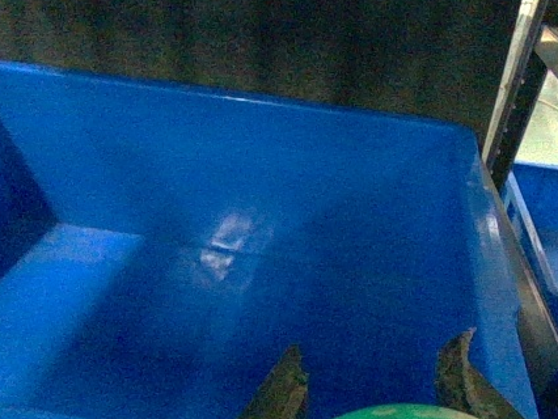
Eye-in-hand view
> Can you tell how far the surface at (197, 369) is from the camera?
16.6 inches.
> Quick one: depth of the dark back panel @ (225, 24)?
17.5 inches.
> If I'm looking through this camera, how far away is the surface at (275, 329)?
17.9 inches.
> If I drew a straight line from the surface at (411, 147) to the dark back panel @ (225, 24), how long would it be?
7.2 inches.
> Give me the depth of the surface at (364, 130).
17.2 inches.
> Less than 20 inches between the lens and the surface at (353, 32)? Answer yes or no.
Yes.
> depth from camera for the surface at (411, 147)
17.1 inches.
